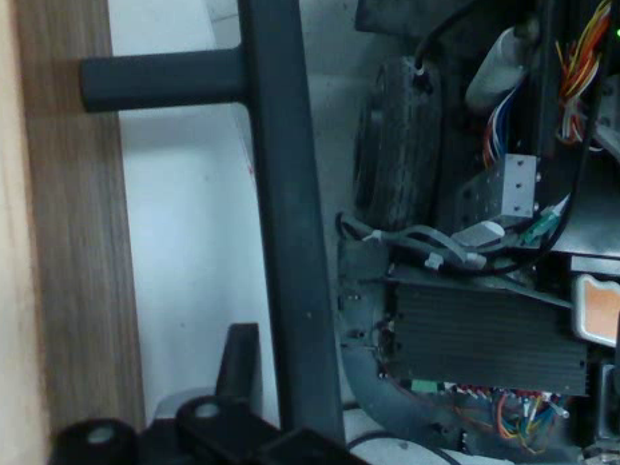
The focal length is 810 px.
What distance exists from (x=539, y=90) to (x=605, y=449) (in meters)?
0.306

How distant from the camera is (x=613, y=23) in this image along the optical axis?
0.485m

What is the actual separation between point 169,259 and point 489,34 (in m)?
0.493

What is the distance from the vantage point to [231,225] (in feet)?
0.852

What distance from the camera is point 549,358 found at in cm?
63.6

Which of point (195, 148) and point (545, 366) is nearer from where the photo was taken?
point (195, 148)

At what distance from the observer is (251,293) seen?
257 mm

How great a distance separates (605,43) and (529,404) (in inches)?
11.29

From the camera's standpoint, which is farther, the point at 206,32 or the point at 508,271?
the point at 508,271

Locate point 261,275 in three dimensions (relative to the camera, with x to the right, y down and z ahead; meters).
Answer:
(-0.016, 0.014, 0.258)

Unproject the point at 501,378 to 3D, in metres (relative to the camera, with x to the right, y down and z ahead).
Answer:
(0.150, 0.115, 0.633)

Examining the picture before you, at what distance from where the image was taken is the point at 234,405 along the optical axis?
0.139 meters

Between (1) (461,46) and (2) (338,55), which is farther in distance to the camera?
(2) (338,55)

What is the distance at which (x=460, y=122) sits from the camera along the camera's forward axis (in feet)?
2.238

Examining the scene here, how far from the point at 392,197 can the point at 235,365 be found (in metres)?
0.511

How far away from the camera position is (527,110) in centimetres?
57.9

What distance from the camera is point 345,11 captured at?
0.811 metres

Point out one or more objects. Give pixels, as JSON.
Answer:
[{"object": "black handle bar", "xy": [290, 193]}]
